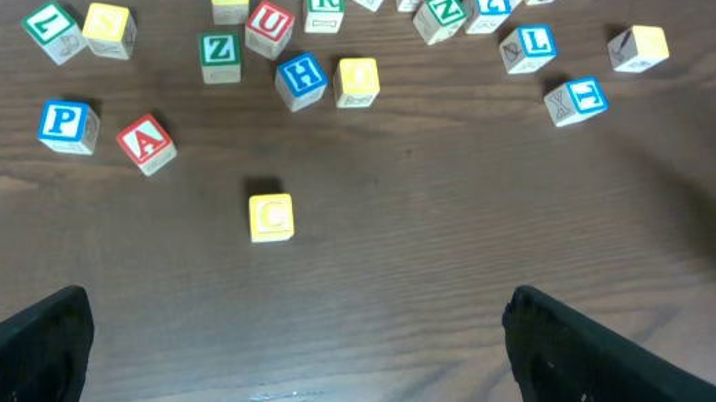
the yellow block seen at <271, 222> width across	2.9 centimeters.
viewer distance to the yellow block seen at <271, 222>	31.1 centimeters.
